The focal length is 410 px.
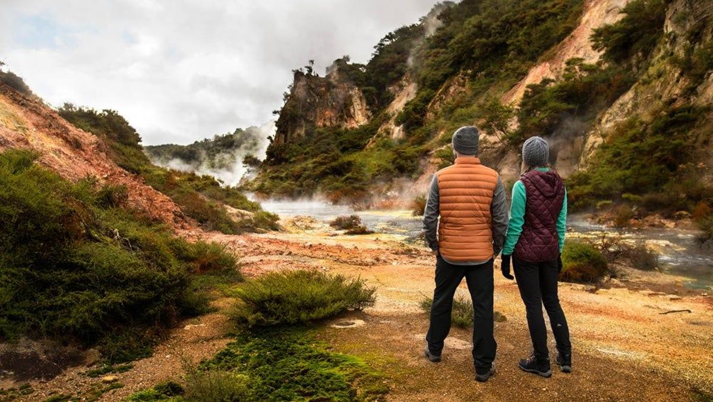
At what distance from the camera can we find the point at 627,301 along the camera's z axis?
6195 millimetres

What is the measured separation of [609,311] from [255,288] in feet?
15.0

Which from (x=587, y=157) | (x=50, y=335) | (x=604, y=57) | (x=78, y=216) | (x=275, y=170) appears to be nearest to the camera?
(x=50, y=335)

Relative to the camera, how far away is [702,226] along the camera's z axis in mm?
11023

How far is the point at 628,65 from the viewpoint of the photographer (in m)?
23.7

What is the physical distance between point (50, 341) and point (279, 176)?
4810 centimetres

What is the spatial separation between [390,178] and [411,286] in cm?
3014

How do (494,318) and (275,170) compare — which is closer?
(494,318)

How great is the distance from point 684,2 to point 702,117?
724 centimetres

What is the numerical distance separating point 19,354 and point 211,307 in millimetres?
1983

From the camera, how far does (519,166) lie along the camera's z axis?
27500mm

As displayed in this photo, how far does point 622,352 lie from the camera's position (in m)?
3.79

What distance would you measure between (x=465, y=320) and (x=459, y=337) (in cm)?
33

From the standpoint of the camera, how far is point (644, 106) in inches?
778

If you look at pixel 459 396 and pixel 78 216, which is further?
pixel 78 216

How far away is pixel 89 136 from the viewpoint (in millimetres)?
13812

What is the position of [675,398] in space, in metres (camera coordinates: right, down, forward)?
(2.18, 1.35, 2.84)

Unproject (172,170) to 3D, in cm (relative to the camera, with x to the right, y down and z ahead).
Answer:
(-988, -161, 2228)

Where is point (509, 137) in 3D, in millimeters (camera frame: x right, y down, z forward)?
(10083, -4209, 27344)

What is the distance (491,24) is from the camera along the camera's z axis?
42.8m

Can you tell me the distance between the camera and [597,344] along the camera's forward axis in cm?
402

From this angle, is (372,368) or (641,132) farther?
(641,132)

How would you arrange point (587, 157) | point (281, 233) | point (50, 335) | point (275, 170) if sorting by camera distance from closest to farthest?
point (50, 335), point (281, 233), point (587, 157), point (275, 170)
